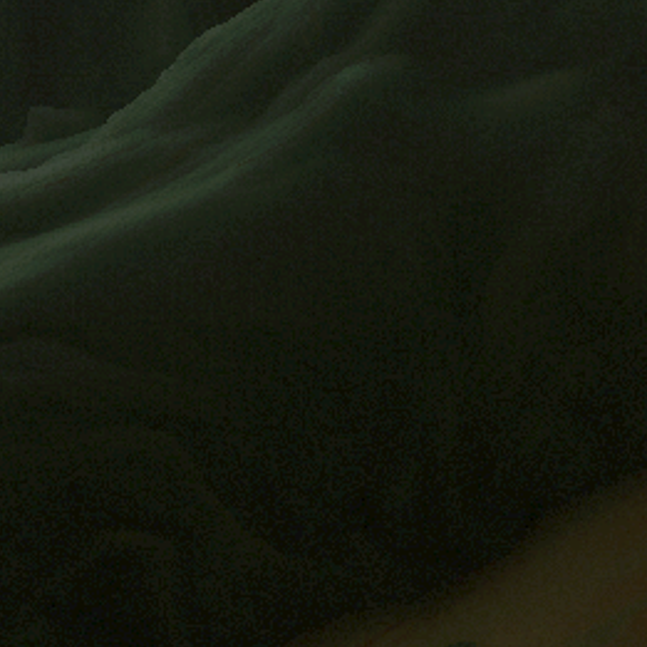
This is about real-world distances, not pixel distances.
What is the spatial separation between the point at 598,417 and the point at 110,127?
10.5 meters

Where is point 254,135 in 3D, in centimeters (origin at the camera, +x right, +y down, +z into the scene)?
(-90, -260, 1086)

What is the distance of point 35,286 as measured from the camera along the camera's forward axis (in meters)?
8.92

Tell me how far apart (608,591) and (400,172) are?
538cm

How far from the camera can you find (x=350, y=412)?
30.7 feet

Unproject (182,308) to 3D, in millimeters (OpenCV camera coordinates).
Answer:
(-1488, -191, 8860)

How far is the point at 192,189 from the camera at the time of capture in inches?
388

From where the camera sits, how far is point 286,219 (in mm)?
8664

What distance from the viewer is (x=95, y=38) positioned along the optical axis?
2614cm

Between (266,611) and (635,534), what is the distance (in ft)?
16.7

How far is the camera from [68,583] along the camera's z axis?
11549 mm

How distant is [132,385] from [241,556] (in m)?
2.87

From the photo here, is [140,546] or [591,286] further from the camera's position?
[140,546]

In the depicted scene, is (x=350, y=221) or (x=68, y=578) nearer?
(x=350, y=221)

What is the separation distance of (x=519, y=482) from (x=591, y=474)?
1156 millimetres

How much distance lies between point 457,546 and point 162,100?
30.5 feet

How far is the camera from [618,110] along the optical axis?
10.1m

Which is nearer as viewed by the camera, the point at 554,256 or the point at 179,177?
the point at 554,256

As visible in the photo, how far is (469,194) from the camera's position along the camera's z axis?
9.02m

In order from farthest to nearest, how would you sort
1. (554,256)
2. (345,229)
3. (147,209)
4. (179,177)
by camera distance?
(179,177)
(554,256)
(147,209)
(345,229)

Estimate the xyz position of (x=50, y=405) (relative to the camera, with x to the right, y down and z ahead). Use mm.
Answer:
(-3239, 953, 10130)

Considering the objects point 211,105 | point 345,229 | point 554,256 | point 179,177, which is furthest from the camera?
point 211,105

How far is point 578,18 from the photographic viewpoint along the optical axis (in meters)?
10.3
